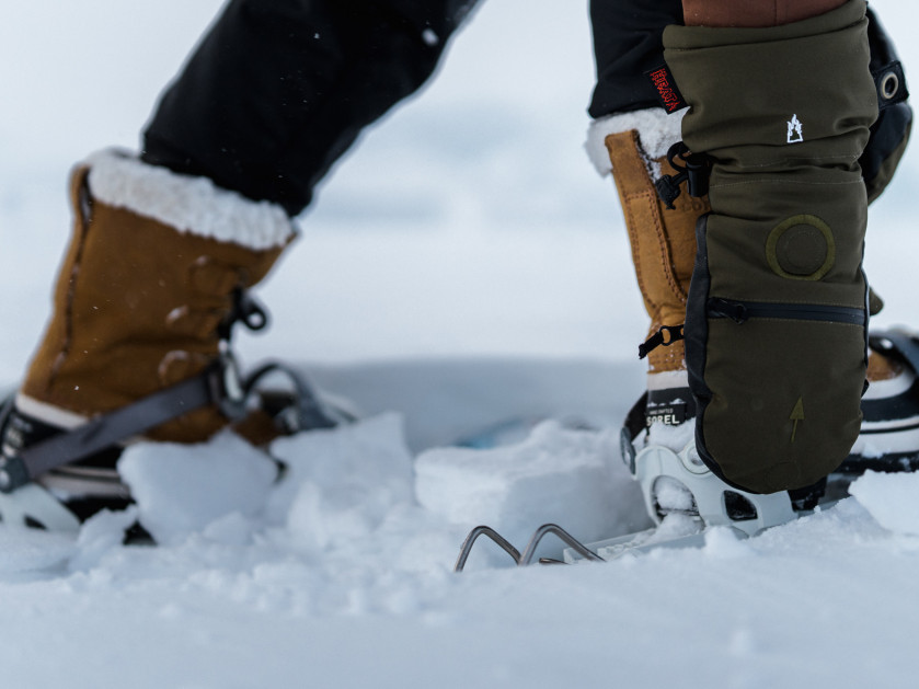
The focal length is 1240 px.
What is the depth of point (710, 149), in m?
0.650
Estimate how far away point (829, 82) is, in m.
0.635
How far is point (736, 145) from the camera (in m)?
0.643
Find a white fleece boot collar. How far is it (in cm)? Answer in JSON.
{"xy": [188, 201], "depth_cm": 85.8}
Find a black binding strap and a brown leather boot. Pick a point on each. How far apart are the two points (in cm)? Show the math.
Black binding strap: at (110, 427), depth ≈ 86.1 cm
Brown leather boot: at (136, 343), depth ≈ 87.7 cm
Offset across the image ≈ 5.8 cm
Depth offset = 87.7 - 86.1 = 1.6 cm
Distance = √(offset across the image² + depth offset²) = √(5.8² + 1.6²) = 6.0 cm
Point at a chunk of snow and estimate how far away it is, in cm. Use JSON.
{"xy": [535, 484], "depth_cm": 77.1}
